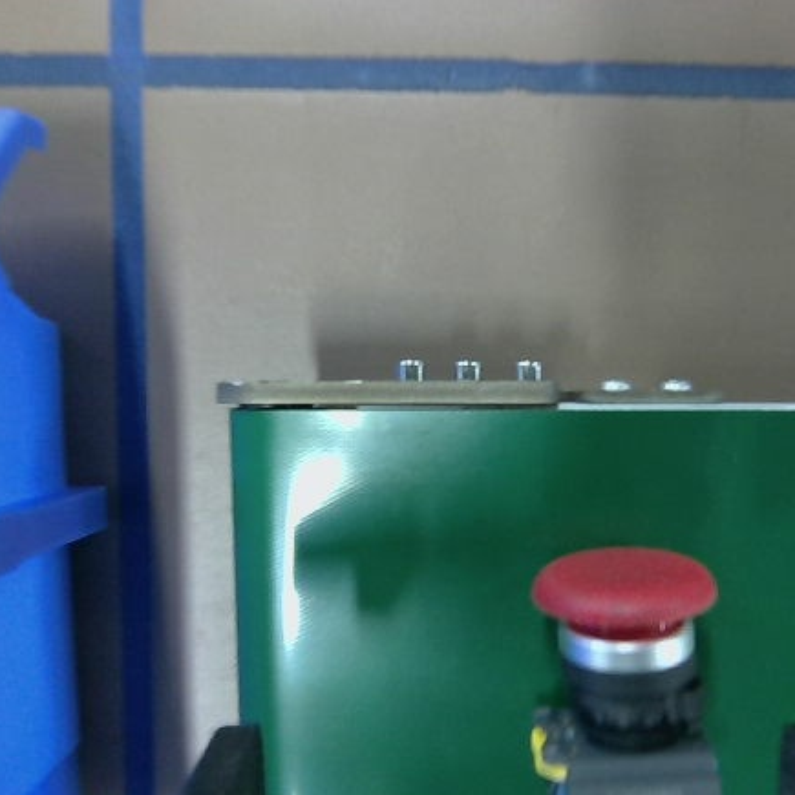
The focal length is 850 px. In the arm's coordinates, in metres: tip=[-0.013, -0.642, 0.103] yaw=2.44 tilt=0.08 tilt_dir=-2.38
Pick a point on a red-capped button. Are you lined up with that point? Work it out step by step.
Red-capped button: pixel (607, 591)
Going straight down, the gripper lands at: (514, 665)
Offset right in the image ≈ 0.022 m
Offset up in the image ≈ 0.020 m
Image right, in the arm's axes = (cos(yaw), sin(yaw)) = (cos(2.44), sin(2.44)) = (-0.764, 0.645)
Image up, in the arm's axes = (-sin(yaw), cos(yaw)) = (-0.645, -0.764)
Move = offset right × image right + offset up × image up = 0.022 × (-0.764, 0.645) + 0.020 × (-0.645, -0.764) = (-0.030, -0.001) m
New position = tip + move = (-0.013, -0.642) + (-0.030, -0.001) = (-0.043, -0.643) m
Length of the move = √((-0.030)² + (-0.001)²) = 0.030 m
Lined up (within 0.02 m)? 0.030 ≥ 0.02, so no
